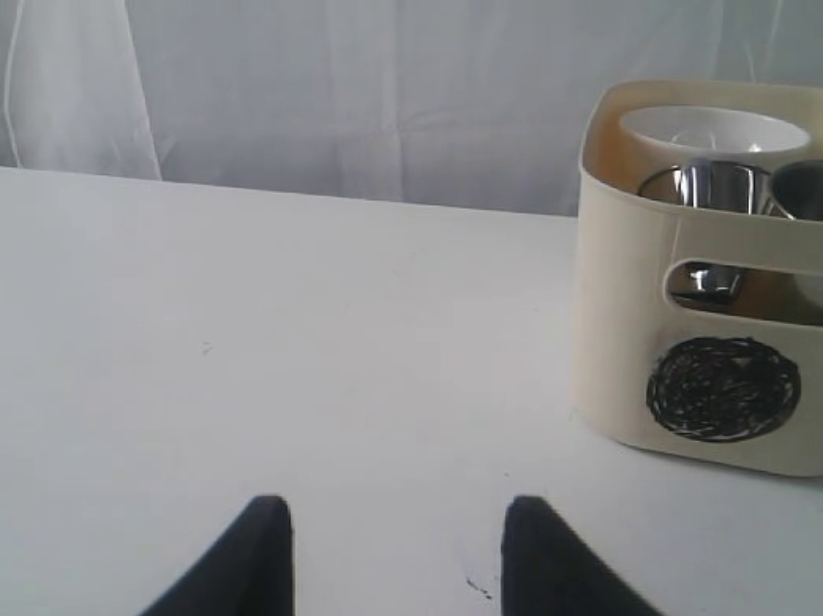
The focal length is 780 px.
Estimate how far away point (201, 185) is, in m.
0.85
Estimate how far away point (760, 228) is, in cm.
37.5
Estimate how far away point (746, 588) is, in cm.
36.6
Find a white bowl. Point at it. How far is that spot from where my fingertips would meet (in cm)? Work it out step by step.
Where the fingertips would meet: pixel (398, 551), depth ≈ 12.0 cm
White bowl: pixel (668, 135), depth ≈ 57.9 cm
Forward = object depth - fingertip depth = 57.9 - 12.0 = 45.9 cm
Right of the fingertips ≈ 20.7 cm
Down from the fingertips ≈ -18.7 cm
Total distance = √(forward² + right² + down²) = √(45.9² + 20.7² + (-18.7)²) = 53.7 cm
